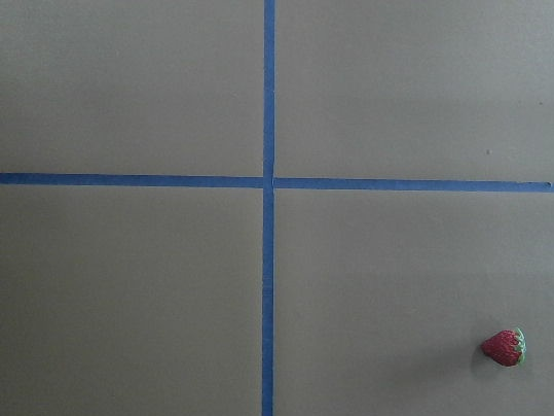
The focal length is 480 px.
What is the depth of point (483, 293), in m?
0.44
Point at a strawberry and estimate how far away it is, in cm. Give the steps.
Pixel: (503, 348)
Opposite edges: (481, 353), (525, 345)
Size in the image = √((525 − 481)² + (353 − 345)²) = 45 px
True size ≈ 3.9 cm
Distance = focal length × true size ÷ size in the image = 480 × 3.9 ÷ 45 = 41.6 cm
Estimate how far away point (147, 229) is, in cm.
42.0
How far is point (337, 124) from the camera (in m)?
0.44
